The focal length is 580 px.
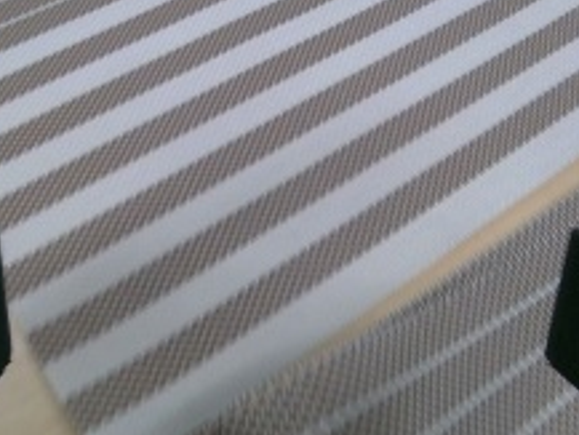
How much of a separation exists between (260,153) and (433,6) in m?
0.103

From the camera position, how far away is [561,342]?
0.097 m

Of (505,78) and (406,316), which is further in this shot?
(505,78)

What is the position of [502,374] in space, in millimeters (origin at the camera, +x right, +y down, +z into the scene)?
(60, 45, 173)

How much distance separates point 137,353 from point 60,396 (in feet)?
0.077

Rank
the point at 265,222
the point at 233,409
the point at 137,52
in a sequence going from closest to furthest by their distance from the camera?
1. the point at 233,409
2. the point at 265,222
3. the point at 137,52

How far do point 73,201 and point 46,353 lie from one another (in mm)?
49

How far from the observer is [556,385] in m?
0.174

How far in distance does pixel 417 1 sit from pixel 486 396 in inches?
6.10

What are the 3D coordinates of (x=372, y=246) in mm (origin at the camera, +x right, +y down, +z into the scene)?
(25, 9, 186)

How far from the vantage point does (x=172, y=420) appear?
0.505ft

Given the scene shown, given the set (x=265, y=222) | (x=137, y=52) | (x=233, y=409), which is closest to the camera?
(x=233, y=409)

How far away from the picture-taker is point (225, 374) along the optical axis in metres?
0.162

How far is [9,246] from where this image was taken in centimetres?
17.0

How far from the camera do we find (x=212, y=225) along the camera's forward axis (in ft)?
0.598

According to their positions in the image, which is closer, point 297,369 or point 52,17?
point 297,369

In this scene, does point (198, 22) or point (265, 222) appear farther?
point (198, 22)

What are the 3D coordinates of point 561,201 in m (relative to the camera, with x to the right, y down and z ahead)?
(0.090, -0.005, 0.204)

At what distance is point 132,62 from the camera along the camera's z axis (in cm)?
20.8

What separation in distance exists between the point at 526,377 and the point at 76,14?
0.200 m

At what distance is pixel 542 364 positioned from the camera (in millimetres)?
176

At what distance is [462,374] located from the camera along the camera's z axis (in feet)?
0.563

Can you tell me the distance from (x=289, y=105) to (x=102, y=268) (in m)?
0.087
